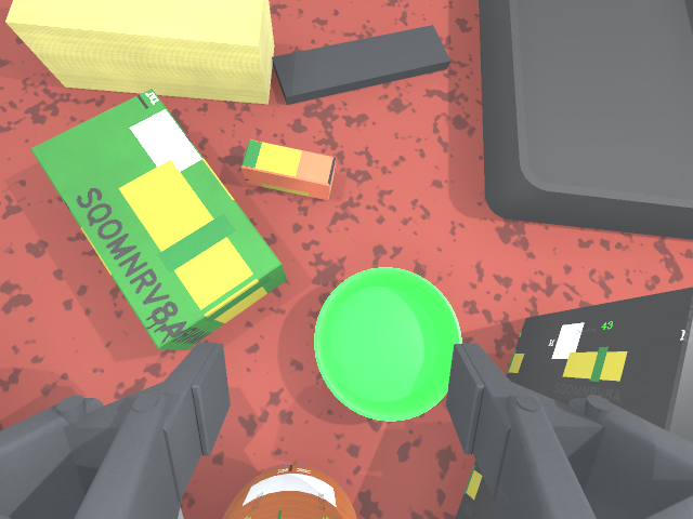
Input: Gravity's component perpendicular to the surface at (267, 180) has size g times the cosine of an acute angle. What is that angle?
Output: 90°.
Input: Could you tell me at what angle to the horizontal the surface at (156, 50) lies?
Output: 90°.
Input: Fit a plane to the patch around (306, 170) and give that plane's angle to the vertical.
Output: 90°.
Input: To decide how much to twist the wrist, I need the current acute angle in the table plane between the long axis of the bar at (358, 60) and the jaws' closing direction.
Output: 19°.
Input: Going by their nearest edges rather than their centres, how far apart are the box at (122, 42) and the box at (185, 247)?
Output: 0.025 metres.
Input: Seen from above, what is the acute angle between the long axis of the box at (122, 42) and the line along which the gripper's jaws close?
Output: 1°.
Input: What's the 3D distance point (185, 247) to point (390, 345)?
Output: 0.115 metres.
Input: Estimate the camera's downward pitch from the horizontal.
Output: 74°.
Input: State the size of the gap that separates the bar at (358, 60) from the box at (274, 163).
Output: 0.043 metres.
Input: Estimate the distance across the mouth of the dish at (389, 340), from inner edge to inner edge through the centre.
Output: 0.071 metres.
